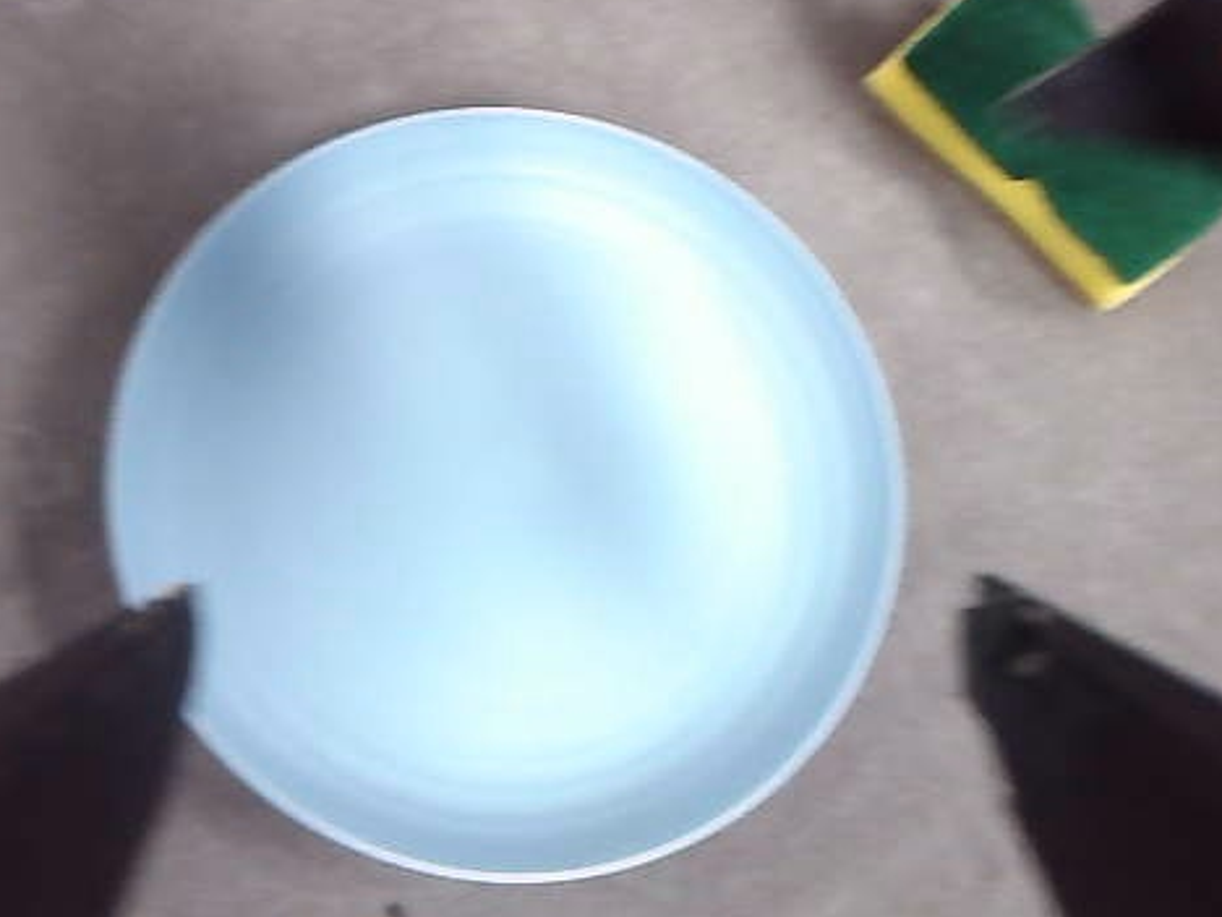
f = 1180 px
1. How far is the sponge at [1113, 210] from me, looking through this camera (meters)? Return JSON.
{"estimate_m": 0.349}
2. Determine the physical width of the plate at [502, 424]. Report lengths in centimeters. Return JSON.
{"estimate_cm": 20.8}
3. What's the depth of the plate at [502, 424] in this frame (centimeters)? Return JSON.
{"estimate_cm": 32.8}
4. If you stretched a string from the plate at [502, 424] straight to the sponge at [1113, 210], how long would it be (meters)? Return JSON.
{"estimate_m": 0.189}
